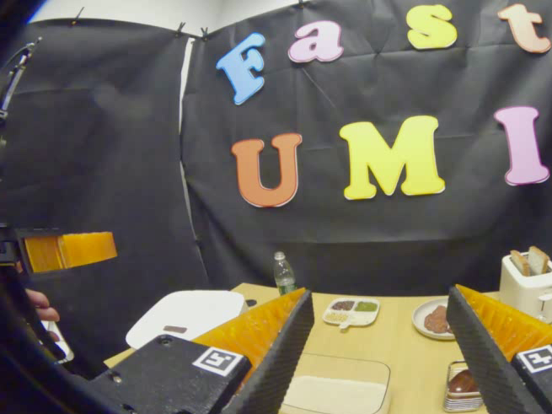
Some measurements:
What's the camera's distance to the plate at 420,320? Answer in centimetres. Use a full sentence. The z-distance from the camera to the plate at 420,320 is 57.1 centimetres.
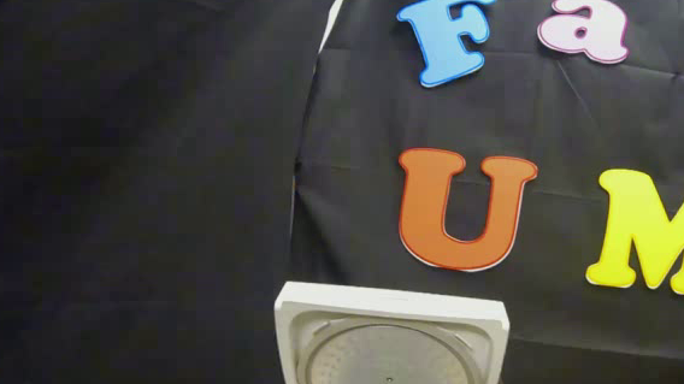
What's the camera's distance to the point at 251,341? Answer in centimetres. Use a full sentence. The z-distance from the camera to the point at 251,341 is 86.9 centimetres.
